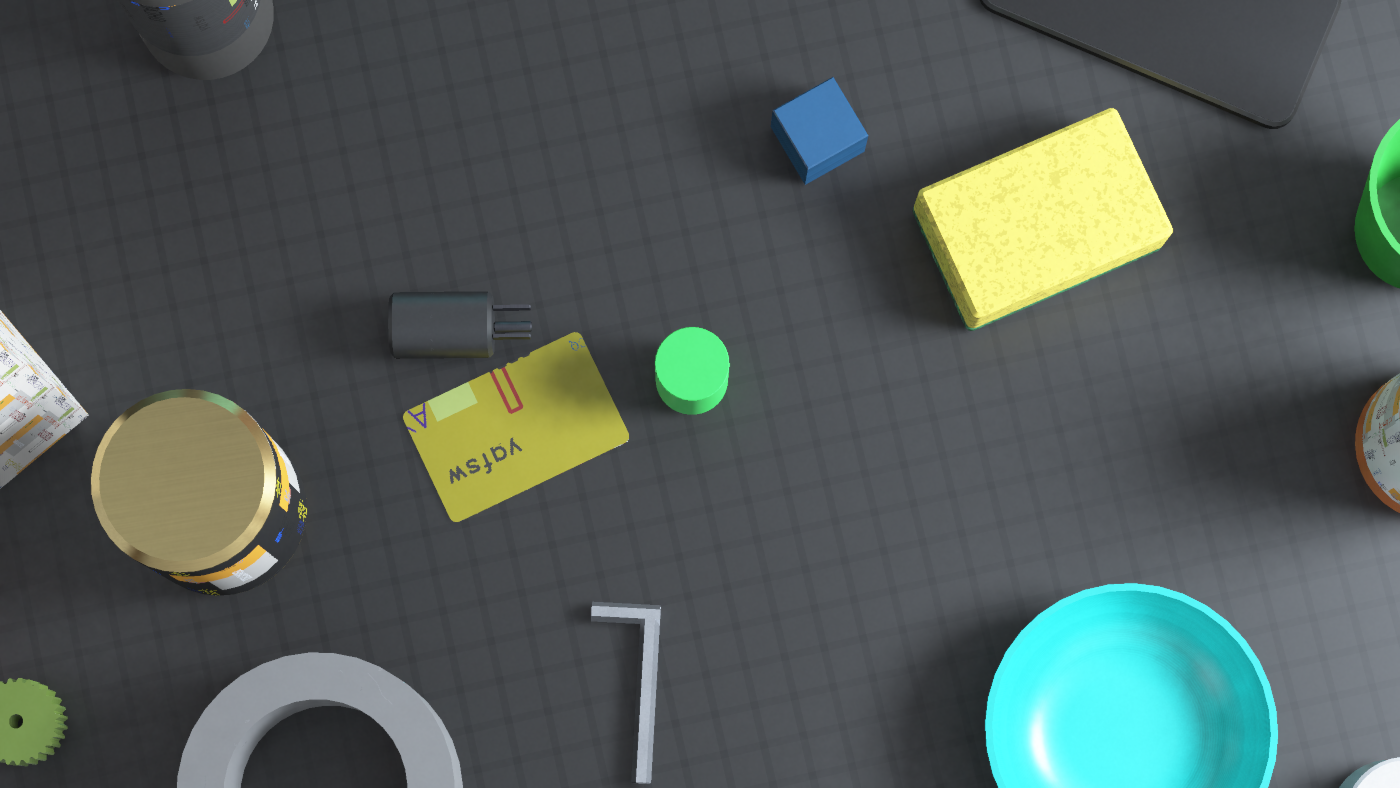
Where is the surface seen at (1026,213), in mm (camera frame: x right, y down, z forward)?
(140, -78, 1310)

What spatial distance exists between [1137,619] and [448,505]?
0.301m

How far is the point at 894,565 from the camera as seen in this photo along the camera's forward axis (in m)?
1.322

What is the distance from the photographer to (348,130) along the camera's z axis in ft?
4.432

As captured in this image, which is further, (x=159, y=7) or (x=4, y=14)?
(x=4, y=14)

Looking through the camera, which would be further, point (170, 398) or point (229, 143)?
point (229, 143)

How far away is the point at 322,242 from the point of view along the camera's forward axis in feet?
4.405

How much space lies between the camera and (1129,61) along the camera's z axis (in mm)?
1349

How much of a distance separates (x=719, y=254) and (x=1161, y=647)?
0.844 ft

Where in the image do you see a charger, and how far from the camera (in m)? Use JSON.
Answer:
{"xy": [449, 324], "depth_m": 1.308}

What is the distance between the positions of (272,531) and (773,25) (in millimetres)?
324

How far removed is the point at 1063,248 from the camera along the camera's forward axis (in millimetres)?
1308

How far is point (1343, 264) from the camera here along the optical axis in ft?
4.409

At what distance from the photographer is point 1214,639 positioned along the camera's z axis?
129.6 cm

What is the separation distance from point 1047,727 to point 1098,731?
2.2cm

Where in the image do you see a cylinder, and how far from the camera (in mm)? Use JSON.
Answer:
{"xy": [691, 370], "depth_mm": 1294}

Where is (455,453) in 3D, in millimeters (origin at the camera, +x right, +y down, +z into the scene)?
(-107, 26, 1328)

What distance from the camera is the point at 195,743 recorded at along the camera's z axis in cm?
126.0

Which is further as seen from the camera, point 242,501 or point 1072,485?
point 1072,485
